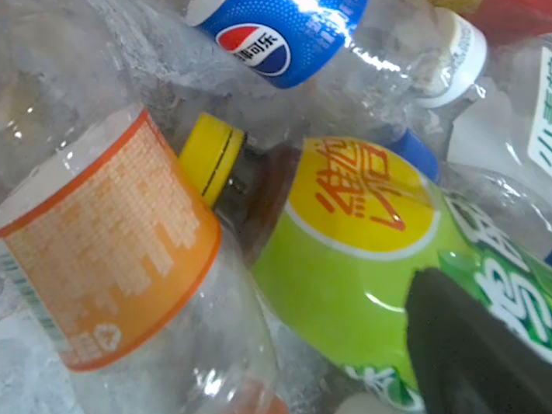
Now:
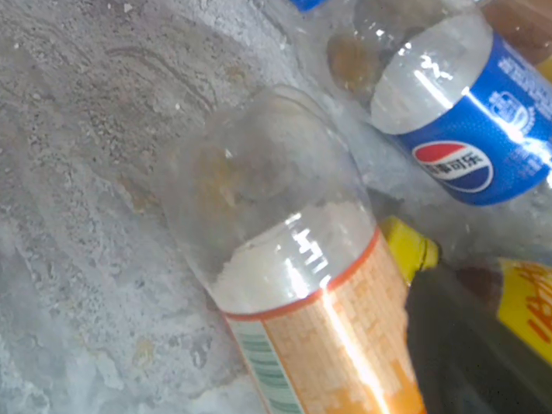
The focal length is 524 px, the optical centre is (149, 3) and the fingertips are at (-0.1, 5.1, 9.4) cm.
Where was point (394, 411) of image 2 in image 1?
[143, 309]
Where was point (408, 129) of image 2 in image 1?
[204, 17]
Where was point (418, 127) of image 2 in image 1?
[210, 13]
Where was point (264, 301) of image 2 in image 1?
[5, 217]
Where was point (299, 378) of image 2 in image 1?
[46, 291]
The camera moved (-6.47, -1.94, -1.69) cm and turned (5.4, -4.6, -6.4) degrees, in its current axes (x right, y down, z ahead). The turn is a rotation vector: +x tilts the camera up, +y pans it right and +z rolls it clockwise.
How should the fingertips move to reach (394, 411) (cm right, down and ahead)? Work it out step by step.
In image 1: (143, 309)
Lens distortion: small
Without the rotation = (143, 309) rotated by (-5.4, 4.6, 6.4) degrees = (147, 379)
Shift in x = 147 − 394 = -247 px
Pixels from centre = 147 − 149 = -2 px
Depth = (focal length × move right − pixels from centre × move ahead) ÷ shift = (524 × (-6.47) − (-2) × (-1.69)) ÷ (-247) = (-3390.28 − 3.38) ÷ (-247) = -3393.66 ÷ (-247) = 13.7 cm
Right of the camera ≈ 6.4 cm
Down from the camera ≈ 10.0 cm
Offset = (right, down, depth) − fingertips = (6.4, 10.0, 13.7) − (-0.1, 5.1, 9.4) = (6.5, 4.9, 4.3) cm
Between the fingers? no
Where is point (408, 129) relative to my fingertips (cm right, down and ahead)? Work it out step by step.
In image 1: (204, 17)
Lens distortion: small
Without the rotation = (204, 17) rotated by (-5.4, 4.6, 6.4) degrees = (243, 76)
Shift in x = 243 − 408 = -165 px
Pixels from centre = 243 − 149 = 94 px
Depth = (focal length × move right − pixels from centre × move ahead) ÷ shift = (524 × (-6.47) − 94 × (-1.69)) ÷ (-165) = (-3390.28 − (-158.86)) ÷ (-165) = -3231.42 ÷ (-165) = 19.6 cm
Right of the camera ≈ 9.7 cm
Down from the camera ≈ 4.4 cm
Offset = (right, down, depth) − fingertips = (9.7, 4.4, 19.6) − (-0.1, 5.1, 9.4) = (9.8, -0.7, 10.2) cm
Between the fingers? no
